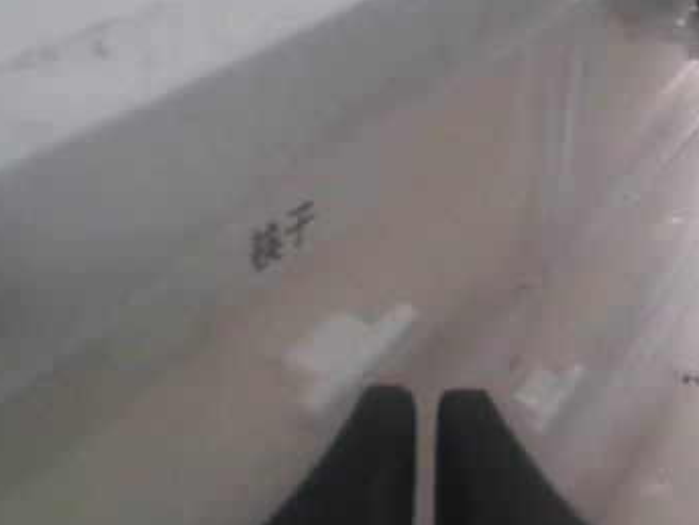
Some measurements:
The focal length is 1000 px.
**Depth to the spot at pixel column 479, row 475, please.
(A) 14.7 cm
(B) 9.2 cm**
B

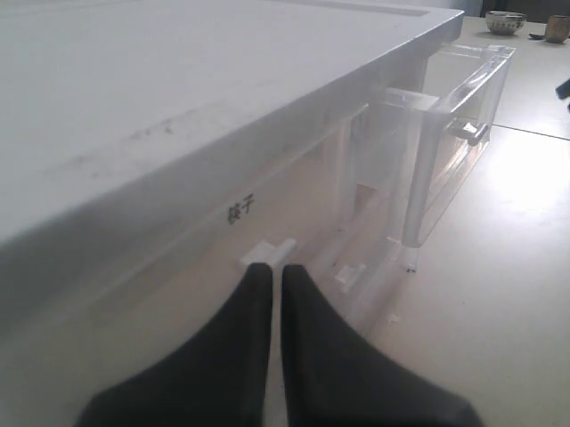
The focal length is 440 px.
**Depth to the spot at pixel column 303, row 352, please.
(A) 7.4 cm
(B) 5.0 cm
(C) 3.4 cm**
A

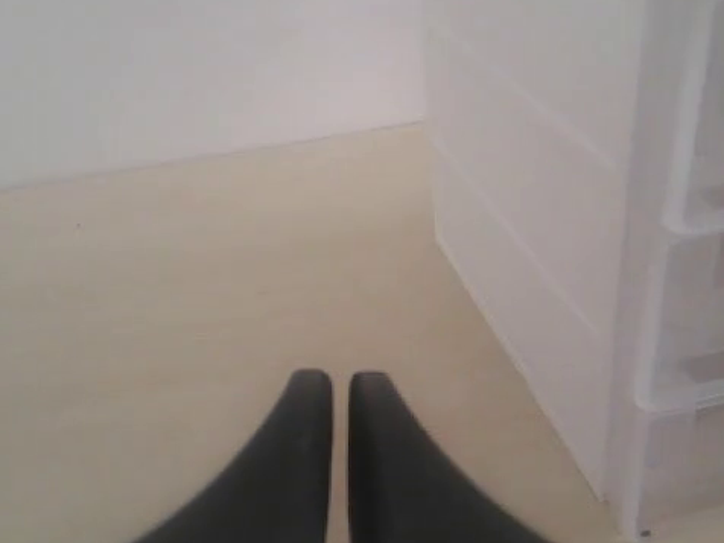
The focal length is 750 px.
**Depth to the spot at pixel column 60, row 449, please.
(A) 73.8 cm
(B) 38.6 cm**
B

